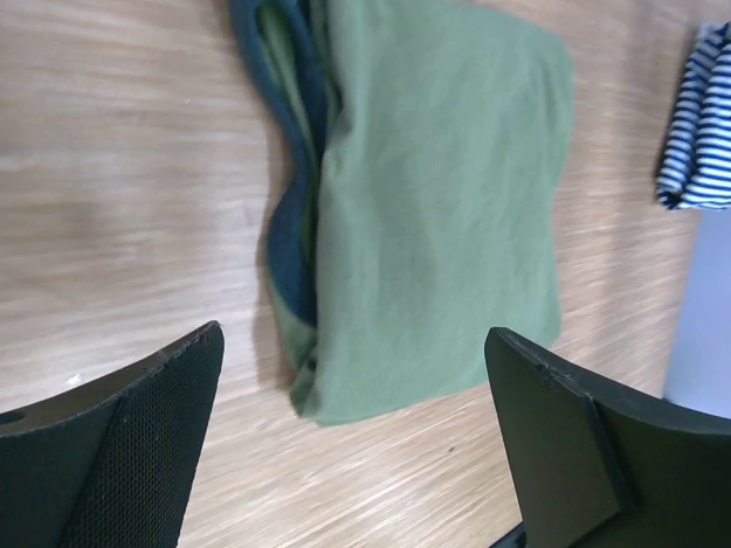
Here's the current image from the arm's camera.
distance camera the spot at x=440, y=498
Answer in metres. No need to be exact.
0.36 m, roughly.
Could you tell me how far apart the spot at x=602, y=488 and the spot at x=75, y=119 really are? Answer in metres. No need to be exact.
approx 0.19 m
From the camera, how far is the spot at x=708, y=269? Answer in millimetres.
Roughly 633 mm from the viewpoint.
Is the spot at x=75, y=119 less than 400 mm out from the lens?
yes
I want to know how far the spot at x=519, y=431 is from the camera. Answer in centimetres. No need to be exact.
About 12 cm.
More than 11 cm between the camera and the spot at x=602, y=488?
no
